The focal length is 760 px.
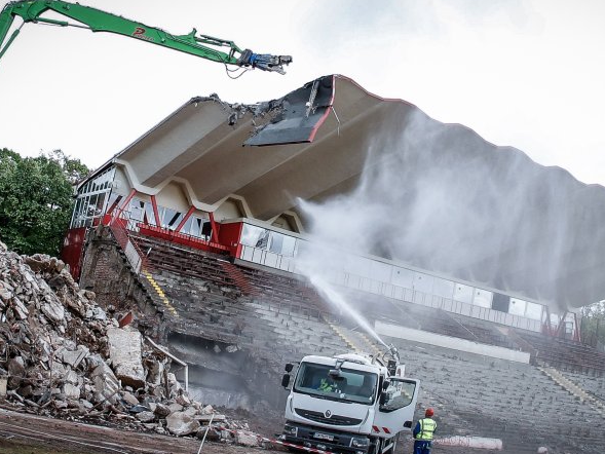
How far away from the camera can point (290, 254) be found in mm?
38765

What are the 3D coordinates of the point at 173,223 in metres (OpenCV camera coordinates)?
(-6.43, -0.18, 38.65)

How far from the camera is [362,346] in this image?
30586mm

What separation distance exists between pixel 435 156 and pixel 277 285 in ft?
30.6

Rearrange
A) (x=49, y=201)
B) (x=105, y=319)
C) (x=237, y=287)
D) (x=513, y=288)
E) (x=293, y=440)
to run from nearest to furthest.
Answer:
(x=293, y=440), (x=105, y=319), (x=237, y=287), (x=49, y=201), (x=513, y=288)

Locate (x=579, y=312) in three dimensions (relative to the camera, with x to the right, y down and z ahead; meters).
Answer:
(19.50, 6.04, 52.76)

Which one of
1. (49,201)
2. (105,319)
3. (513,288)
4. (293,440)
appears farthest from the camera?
(513,288)

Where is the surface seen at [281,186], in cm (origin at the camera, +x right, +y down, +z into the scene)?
(-102, -204, 3862)

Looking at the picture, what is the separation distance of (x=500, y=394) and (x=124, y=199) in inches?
764

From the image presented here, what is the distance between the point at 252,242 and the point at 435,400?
13789 mm

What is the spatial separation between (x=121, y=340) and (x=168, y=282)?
32.8 ft

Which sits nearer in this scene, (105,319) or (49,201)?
(105,319)

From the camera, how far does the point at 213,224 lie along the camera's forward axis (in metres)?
39.5

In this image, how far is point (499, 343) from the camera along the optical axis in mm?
41081

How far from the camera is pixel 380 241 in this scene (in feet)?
136

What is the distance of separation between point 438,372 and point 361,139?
1048 cm

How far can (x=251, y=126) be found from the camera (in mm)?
31772

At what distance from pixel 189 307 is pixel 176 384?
8.58 m

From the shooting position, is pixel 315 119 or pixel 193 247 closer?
pixel 315 119

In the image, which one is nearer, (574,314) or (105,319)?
(105,319)

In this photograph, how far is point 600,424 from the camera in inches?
1314

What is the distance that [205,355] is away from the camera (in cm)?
2417

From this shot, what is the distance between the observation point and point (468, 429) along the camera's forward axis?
25.6 metres
